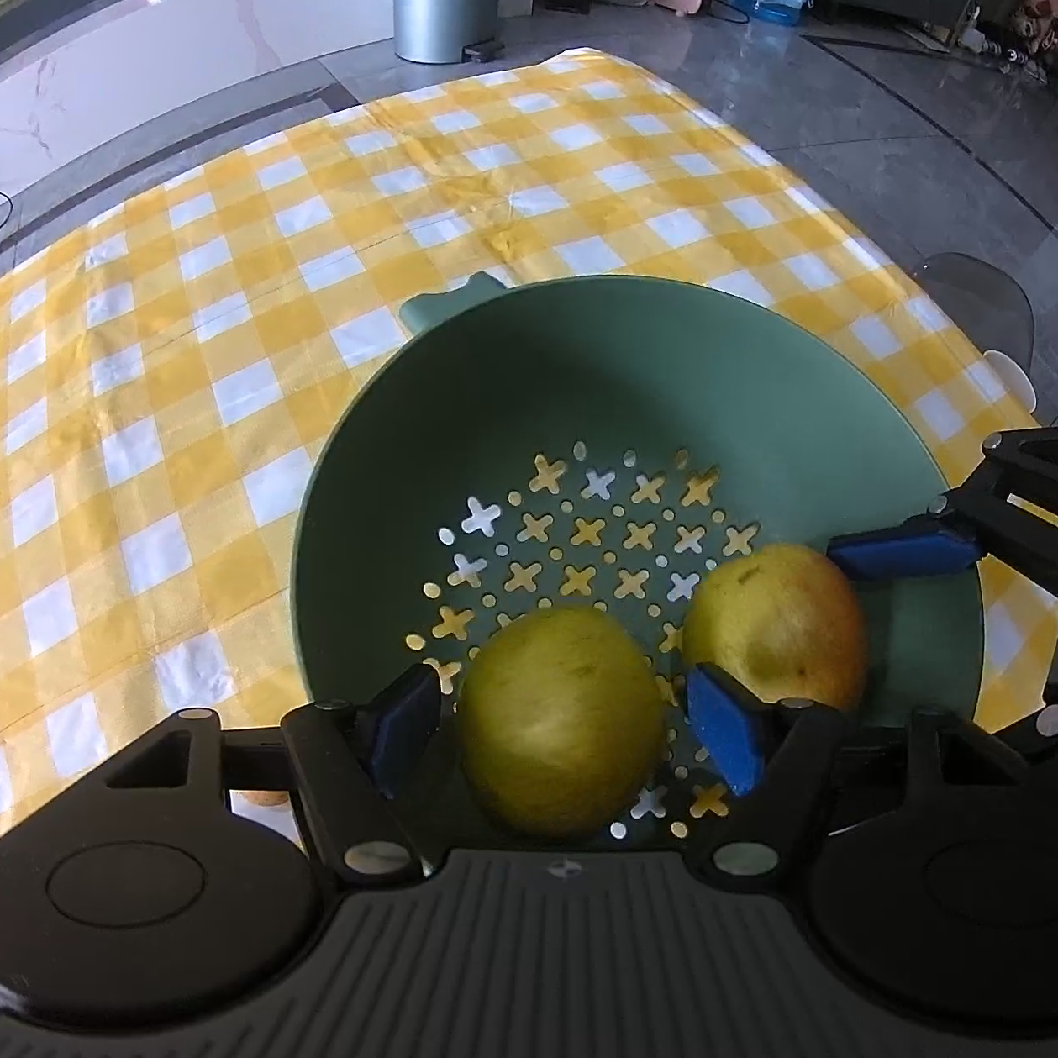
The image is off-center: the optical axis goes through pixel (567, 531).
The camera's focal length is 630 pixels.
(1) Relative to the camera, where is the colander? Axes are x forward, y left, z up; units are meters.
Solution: (0.218, -0.060, 0.057)
